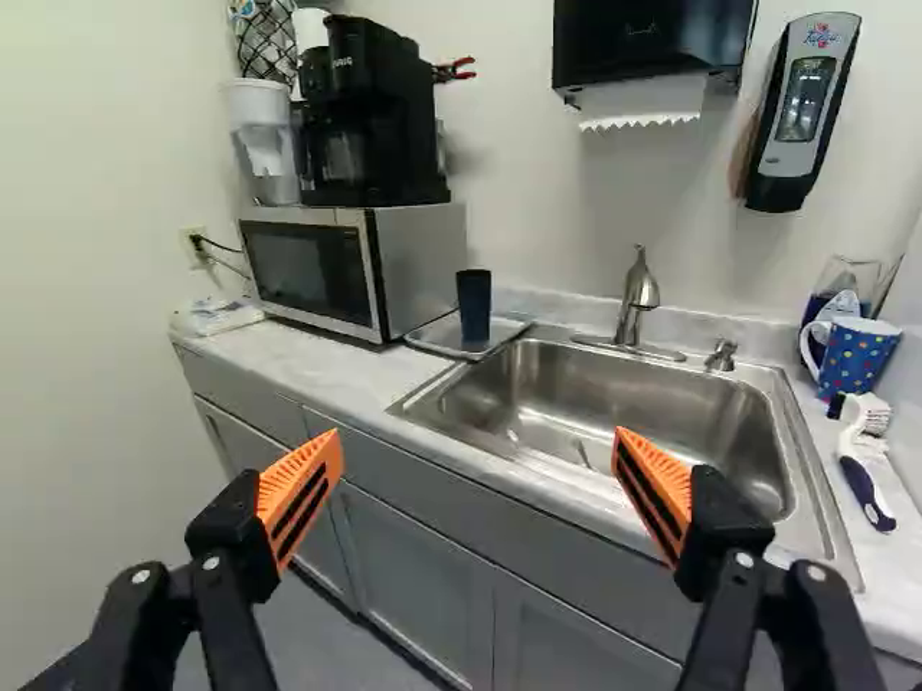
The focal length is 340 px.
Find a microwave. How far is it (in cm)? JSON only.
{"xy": [366, 274], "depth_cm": 73.5}
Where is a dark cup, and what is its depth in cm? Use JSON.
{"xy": [476, 281], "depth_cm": 80.6}
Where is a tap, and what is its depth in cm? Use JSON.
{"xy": [718, 360], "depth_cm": 73.2}
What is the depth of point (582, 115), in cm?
63.4
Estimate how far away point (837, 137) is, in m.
0.591
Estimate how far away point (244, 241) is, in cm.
91.8
